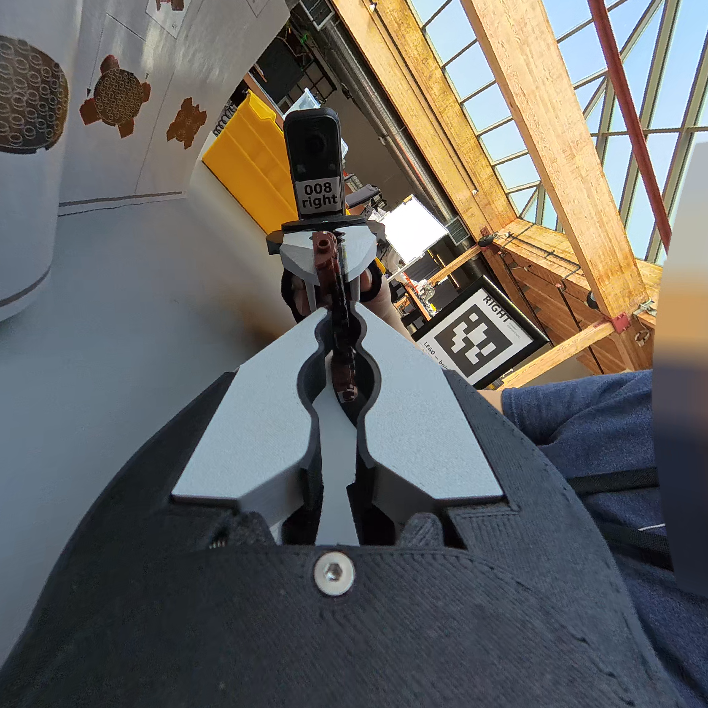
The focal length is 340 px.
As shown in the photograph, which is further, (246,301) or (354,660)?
(246,301)

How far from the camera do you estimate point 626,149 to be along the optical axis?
4828 mm

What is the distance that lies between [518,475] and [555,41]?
193.28 inches

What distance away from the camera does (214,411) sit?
8.3cm

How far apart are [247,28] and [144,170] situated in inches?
5.02

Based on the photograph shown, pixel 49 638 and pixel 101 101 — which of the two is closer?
pixel 49 638

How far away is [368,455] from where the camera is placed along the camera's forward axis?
74mm

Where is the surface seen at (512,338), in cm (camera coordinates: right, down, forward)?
(42.2, -4.4, 91.9)

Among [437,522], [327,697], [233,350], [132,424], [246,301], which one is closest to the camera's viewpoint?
[327,697]

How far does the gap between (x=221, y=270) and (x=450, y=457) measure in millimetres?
273

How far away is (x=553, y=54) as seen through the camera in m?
3.337

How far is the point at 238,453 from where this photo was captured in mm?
73

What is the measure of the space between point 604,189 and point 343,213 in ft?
16.762

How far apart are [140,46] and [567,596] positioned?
0.850 ft

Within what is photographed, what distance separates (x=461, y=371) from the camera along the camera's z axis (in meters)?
0.971

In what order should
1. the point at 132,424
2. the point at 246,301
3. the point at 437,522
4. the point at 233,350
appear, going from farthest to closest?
the point at 246,301 > the point at 233,350 > the point at 132,424 > the point at 437,522

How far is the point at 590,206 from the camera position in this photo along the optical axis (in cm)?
410.6

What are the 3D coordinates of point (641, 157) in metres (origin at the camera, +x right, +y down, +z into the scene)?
(3.294, -2.266, 3.881)

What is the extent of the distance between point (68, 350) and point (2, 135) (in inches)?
3.02

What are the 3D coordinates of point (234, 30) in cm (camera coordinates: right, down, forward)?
(-8.3, -22.3, 22.1)

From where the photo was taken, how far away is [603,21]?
10.365 ft

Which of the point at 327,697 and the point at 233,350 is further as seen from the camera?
the point at 233,350

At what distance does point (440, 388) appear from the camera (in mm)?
91
